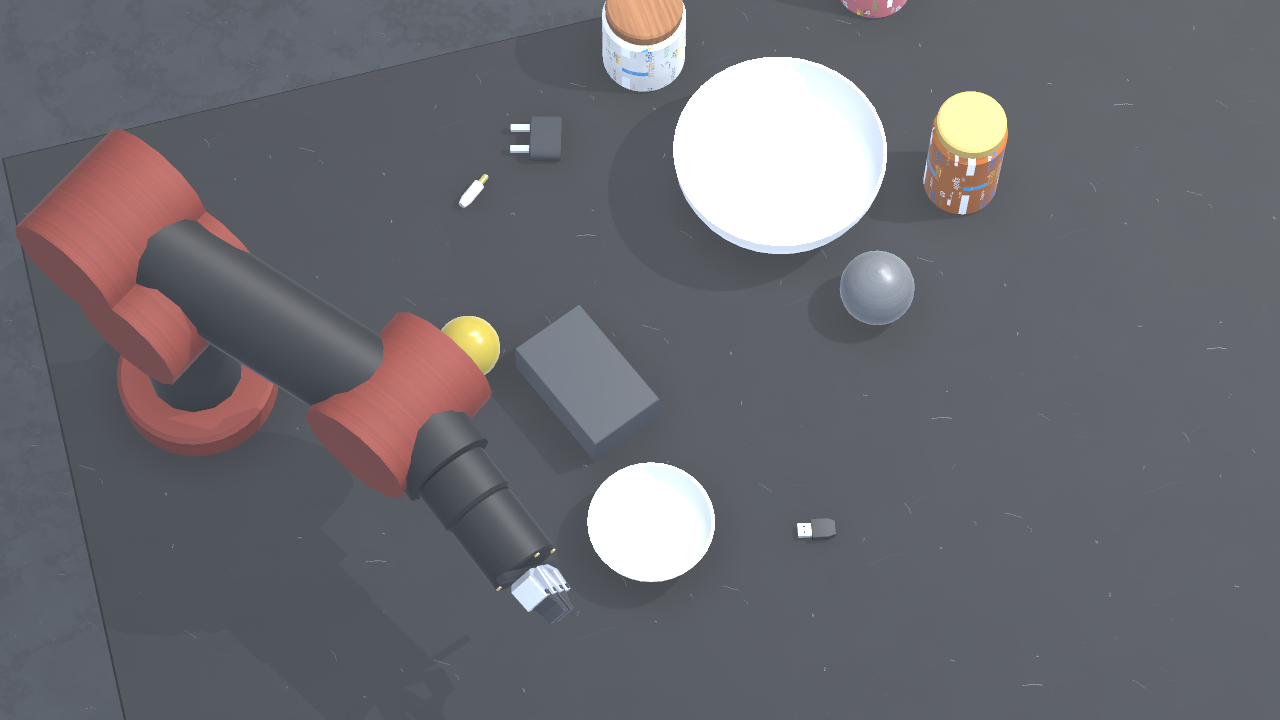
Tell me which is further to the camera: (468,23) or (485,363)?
(468,23)

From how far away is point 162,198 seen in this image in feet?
8.698

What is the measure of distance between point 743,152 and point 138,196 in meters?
0.613

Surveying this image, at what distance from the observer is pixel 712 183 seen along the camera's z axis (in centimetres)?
296.7

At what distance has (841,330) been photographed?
9.579 ft

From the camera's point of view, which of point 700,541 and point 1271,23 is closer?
point 700,541

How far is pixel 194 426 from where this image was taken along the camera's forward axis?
9.323ft

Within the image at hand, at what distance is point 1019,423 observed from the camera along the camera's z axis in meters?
2.882

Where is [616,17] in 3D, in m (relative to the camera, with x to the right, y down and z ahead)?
(-0.021, -0.310, 2.939)

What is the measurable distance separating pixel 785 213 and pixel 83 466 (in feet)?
2.205

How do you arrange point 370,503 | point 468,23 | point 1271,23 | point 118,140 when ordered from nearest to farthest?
point 118,140 → point 370,503 → point 1271,23 → point 468,23

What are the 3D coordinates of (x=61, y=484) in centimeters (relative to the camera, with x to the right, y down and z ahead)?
(-64.9, 14.0, 363.9)

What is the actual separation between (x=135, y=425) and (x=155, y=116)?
103.8 centimetres

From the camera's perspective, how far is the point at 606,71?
3.029 m

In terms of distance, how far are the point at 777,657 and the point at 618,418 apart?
251 mm

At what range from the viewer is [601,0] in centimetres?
389.8

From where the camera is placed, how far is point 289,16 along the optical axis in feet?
12.758

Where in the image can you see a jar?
(965, 152)
